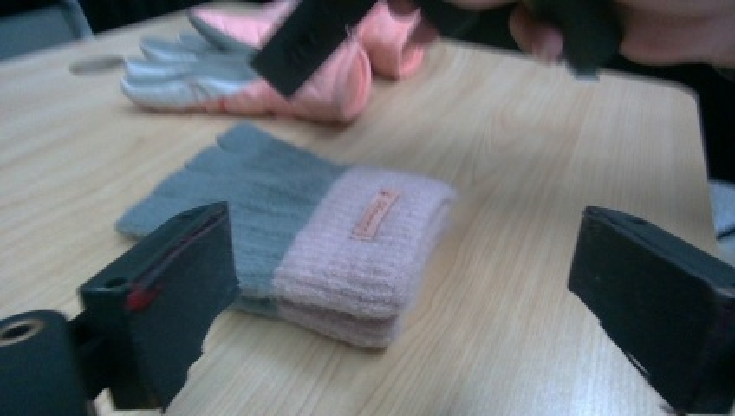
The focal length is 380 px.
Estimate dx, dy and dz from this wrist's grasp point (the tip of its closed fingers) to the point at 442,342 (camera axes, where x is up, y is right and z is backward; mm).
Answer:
(-48, 21, -40)

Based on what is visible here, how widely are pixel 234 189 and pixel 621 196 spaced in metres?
0.226

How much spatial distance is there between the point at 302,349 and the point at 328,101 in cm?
17.2

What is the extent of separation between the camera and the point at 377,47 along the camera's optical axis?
12.59 inches

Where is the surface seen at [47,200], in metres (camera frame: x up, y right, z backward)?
(0.004, -0.186, -0.217)

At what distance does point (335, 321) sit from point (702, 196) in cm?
23.7

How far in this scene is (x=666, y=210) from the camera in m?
0.216

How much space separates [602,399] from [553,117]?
226 millimetres

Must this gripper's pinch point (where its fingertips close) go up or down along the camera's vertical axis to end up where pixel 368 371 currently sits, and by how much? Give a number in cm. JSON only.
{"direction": "down", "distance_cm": 5.6}

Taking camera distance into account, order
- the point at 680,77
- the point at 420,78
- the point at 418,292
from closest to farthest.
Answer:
the point at 418,292 < the point at 420,78 < the point at 680,77

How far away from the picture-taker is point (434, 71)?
0.363 meters

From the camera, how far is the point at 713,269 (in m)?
0.062

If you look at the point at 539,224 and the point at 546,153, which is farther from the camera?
the point at 546,153

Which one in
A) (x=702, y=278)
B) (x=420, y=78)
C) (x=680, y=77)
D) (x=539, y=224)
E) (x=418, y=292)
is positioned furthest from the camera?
(x=680, y=77)

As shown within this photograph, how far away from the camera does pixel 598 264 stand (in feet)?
0.271

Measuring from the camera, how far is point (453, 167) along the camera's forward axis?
0.245 metres

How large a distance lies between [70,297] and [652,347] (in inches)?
8.28

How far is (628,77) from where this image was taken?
1.197 feet

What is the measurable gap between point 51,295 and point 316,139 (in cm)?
17.2

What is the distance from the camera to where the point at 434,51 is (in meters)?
0.405

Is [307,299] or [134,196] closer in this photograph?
[307,299]

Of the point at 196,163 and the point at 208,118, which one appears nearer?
the point at 196,163

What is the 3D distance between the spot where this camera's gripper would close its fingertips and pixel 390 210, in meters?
0.045

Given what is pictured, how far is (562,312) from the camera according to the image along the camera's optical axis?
163 millimetres

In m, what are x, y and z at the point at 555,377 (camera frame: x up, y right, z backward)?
(-0.065, 0.072, -0.142)

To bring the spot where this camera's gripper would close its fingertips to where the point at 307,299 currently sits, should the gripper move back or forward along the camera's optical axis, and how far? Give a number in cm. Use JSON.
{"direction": "forward", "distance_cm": 3.1}

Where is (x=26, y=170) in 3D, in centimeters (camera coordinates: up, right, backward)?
(2.4, -21.7, -23.9)
